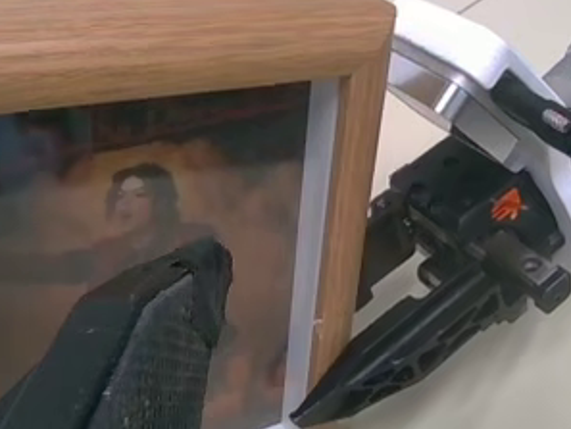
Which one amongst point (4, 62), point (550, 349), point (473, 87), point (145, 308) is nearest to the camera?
point (145, 308)

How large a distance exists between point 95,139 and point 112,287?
82mm

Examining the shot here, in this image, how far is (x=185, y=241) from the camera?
0.189m

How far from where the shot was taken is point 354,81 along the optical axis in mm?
175

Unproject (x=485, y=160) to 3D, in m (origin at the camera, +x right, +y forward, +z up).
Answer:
(0.062, 0.230, 0.017)

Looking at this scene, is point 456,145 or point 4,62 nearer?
point 4,62

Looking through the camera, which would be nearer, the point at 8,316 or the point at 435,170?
the point at 8,316

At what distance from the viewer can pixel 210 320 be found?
0.102 meters

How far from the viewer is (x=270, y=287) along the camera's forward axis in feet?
0.677

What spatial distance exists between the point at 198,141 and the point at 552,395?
173 millimetres

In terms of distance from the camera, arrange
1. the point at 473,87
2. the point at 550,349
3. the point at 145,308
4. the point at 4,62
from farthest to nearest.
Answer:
the point at 550,349
the point at 473,87
the point at 4,62
the point at 145,308

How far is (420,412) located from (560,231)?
84 mm

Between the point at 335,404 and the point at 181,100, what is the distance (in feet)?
0.334

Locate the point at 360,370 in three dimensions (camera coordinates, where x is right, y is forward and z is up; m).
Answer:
(0.022, 0.217, -0.045)

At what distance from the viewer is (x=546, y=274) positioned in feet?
0.706

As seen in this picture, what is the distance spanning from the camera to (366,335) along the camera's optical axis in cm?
22.4

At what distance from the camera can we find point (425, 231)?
9.48 inches

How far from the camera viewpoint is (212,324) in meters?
0.103

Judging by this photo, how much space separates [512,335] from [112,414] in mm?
248

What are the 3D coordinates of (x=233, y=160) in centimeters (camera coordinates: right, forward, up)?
(-1.2, 18.3, 1.3)

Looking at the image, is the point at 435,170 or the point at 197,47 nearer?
the point at 197,47

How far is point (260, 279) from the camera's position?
0.204 m
